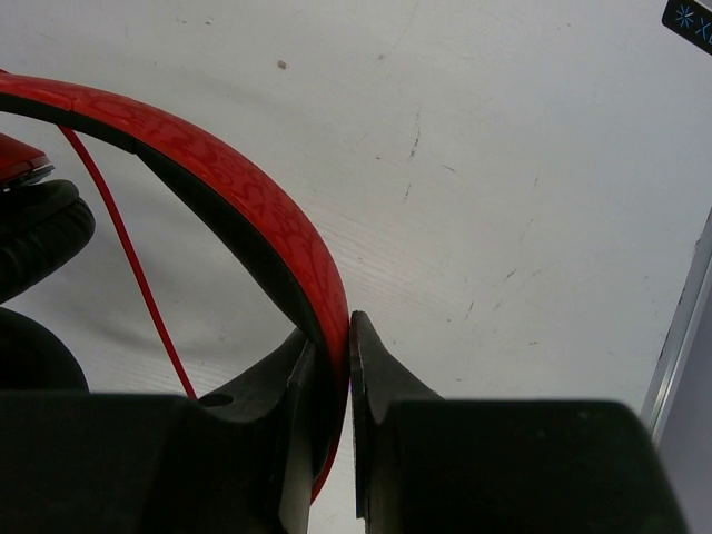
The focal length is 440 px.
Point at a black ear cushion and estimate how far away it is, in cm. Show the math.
Location: (30, 255)
Edges: (29, 228), (53, 271)
Span in the image = √((53 - 29)² + (271 - 228)²) = 49 px
Real span ≈ 1.4 cm
Distance = focal length × real span / span in the image = 440 × 1.4 / 49 = 12.6 cm
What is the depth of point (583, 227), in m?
0.36
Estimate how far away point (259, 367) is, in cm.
9.7
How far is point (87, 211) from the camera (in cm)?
13.8
